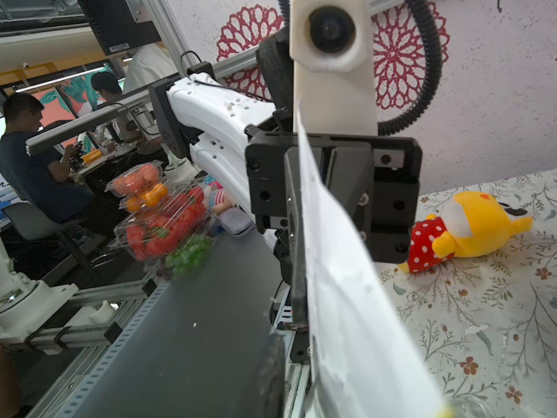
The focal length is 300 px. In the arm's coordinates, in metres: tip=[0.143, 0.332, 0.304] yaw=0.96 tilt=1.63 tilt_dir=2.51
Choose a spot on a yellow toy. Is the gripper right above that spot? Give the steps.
Yellow toy: pixel (473, 226)
Where the gripper would land: below the image
Gap right in the image ~ 0.161 m
Gap up in the image ~ 0.301 m
Image right, in the arm's axes = (cos(yaw), sin(yaw)) = (cos(0.96), sin(0.96)) = (0.574, 0.819)
Image up, in the arm's axes = (-sin(yaw), cos(yaw)) = (-0.819, 0.574)
Move = gap right * image right + gap up * image up = 0.161 * (0.574, 0.819) + 0.301 * (-0.819, 0.574) = (-0.154, 0.305) m
New position = tip + move = (0.143, 0.332) + (-0.154, 0.305) = (-0.011, 0.637) m
Length of the move = sqrt((-0.154)**2 + 0.305**2) = 0.342 m
Lined up (within 0.02 m)? 0.342 >= 0.02, so no
